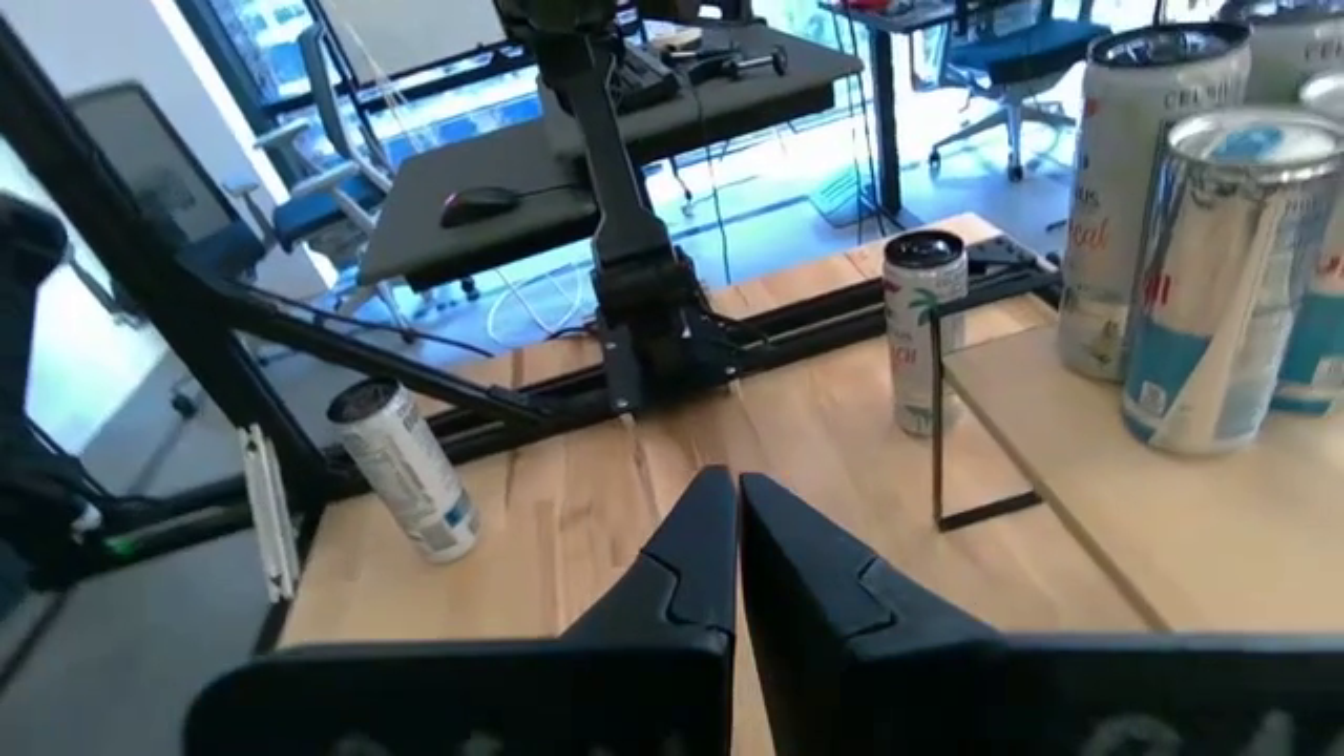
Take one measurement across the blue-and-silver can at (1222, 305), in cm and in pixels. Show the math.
True size: about 13.9 cm
Edge pixels: (1190, 453), (1266, 108)
Size in the image = sqrt((1266 - 1190)^2 + (453 - 108)^2) = 353 px
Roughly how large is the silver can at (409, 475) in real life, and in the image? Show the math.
True size: about 16.1 cm
Edge pixels: (355, 384), (458, 557)
Size in the image = sqrt((458 - 355)^2 + (557 - 384)^2) = 201 px
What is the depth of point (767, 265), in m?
2.535
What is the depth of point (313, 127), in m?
2.967
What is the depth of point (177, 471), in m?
2.456
